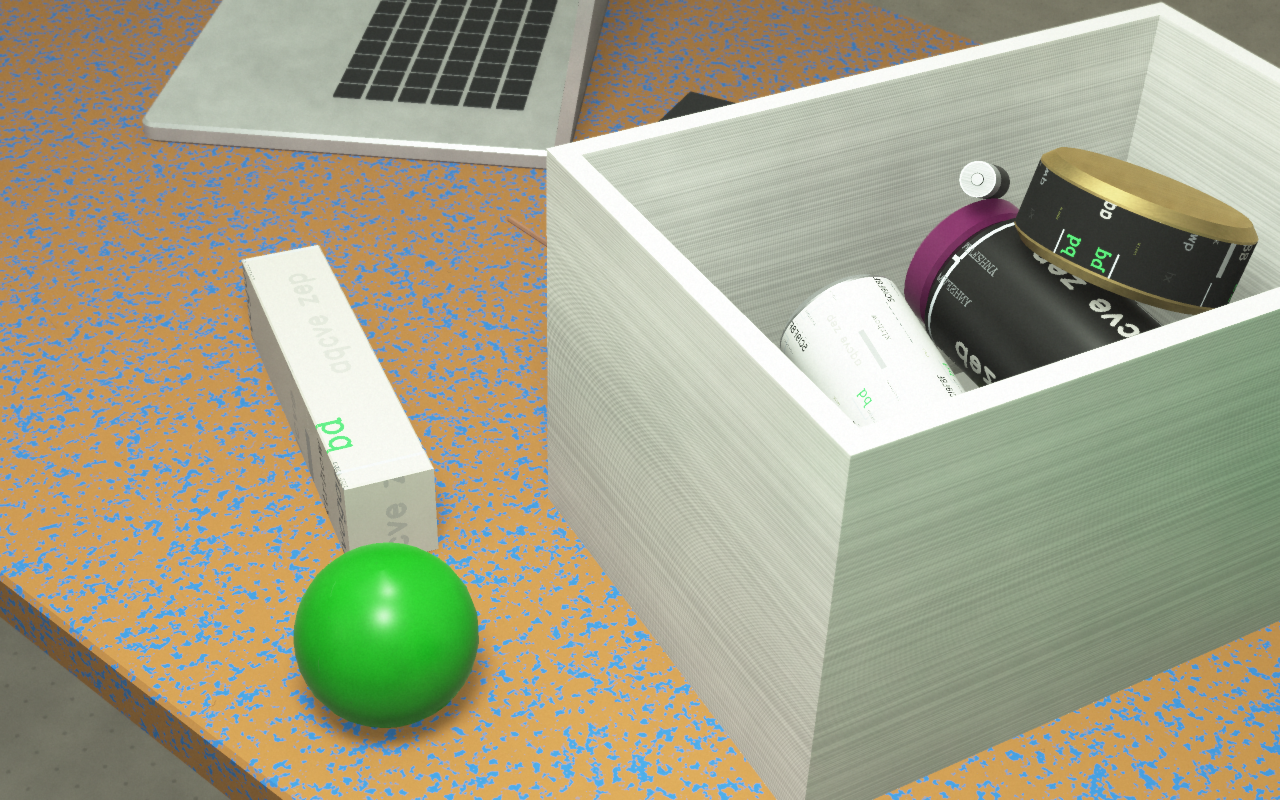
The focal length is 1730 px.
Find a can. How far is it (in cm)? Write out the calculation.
Location: (1135, 231)
Edges: (1028, 187), (1240, 276)
Size in the image = √((1240 − 1028)² + (276 − 187)²) = 230 px
True size ≈ 8.3 cm
Distance from the camera = focal length × true size / size in the image = 1730 × 8.3 / 230 = 62.4 cm
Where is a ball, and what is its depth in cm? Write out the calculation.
Location: (386, 635)
Edges: (320, 701), (451, 569)
Size in the image = √((451 − 320)² + (701 − 569)²) = 186 px
True size ≈ 6.5 cm
Distance from the camera = focal length × true size / size in the image = 1730 × 6.5 / 186 = 60.5 cm
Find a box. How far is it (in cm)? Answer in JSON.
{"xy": [339, 403], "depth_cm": 72.0}
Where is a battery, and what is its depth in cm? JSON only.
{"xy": [984, 180], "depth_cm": 67.2}
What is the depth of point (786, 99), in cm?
67.7
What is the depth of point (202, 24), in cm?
109.8
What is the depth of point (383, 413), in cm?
71.5
